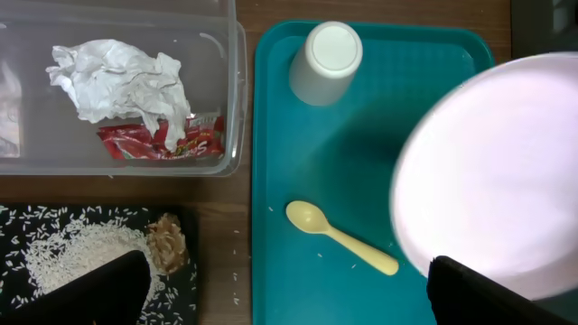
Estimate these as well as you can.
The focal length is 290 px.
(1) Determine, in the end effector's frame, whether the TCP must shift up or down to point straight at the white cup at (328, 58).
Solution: up
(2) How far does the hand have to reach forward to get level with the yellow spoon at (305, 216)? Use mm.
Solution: roughly 216 millimeters
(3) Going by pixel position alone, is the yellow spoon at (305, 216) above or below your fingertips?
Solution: above
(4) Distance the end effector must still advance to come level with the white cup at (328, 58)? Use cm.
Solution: roughly 22 centimeters
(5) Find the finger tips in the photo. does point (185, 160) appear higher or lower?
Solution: higher
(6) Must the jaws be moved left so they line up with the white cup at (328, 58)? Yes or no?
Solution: no
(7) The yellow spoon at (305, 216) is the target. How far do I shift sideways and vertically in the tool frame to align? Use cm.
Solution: right: 2 centimeters; down: 14 centimeters
